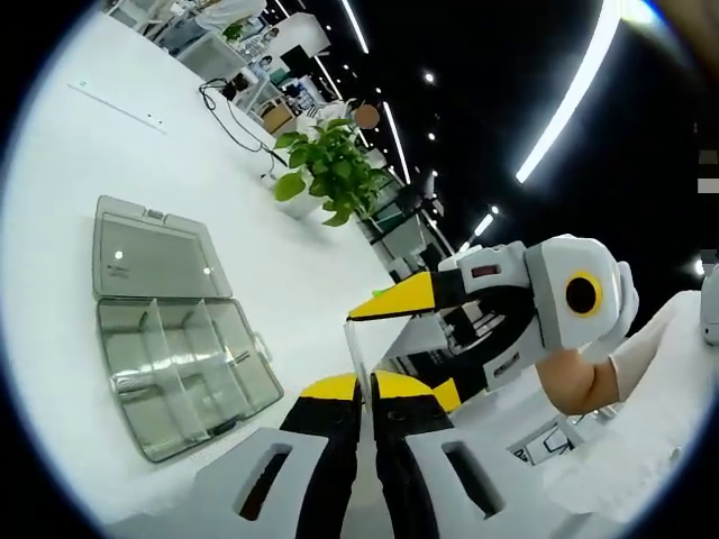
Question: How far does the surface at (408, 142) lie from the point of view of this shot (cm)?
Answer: 473.0

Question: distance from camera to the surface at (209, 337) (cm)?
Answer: 20.8

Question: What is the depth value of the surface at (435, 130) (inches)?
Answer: 149.3

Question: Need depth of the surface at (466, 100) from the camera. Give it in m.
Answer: 2.582

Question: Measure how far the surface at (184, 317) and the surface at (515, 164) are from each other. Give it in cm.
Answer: 374.8

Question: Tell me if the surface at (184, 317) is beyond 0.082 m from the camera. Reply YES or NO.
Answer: YES

